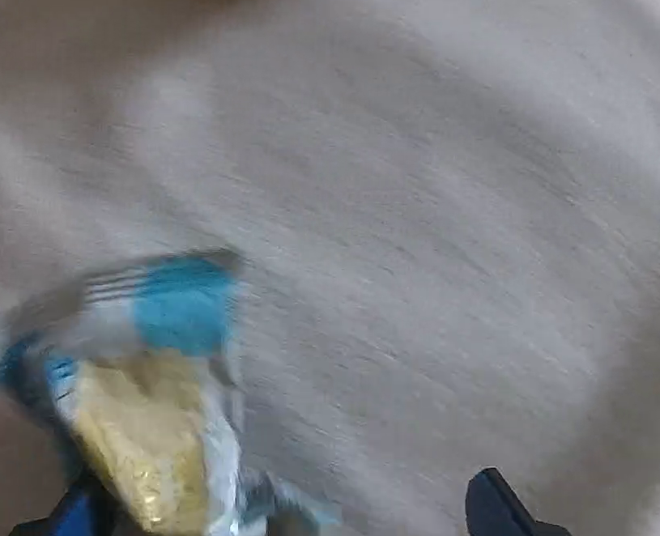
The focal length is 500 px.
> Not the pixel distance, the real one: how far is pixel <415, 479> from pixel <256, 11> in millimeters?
139 millimetres
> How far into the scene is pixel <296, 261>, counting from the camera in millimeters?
125 millimetres
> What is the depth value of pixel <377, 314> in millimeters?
127 millimetres
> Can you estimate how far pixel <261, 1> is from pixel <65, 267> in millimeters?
94 millimetres
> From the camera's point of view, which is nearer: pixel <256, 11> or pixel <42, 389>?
Pixel <42, 389>
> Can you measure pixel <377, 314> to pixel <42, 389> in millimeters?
82 millimetres
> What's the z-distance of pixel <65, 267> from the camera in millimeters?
114 millimetres
